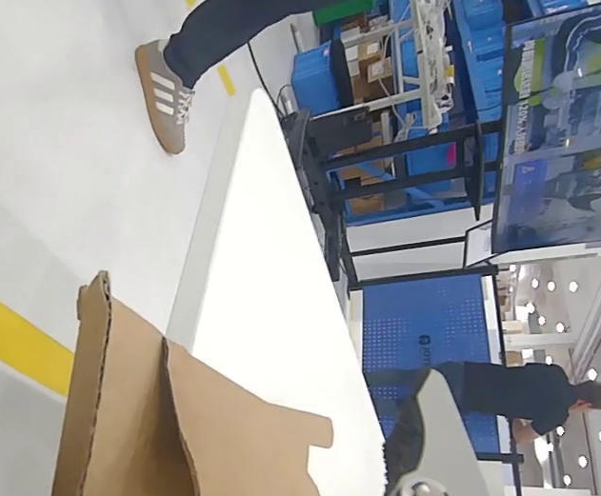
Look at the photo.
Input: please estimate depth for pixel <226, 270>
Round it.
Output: 8 inches
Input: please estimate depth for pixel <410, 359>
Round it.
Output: 153 inches
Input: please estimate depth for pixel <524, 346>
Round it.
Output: 216 inches
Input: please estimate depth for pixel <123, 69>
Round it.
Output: 51 inches
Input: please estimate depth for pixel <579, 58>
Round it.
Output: 87 inches
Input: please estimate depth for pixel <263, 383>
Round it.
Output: 9 inches
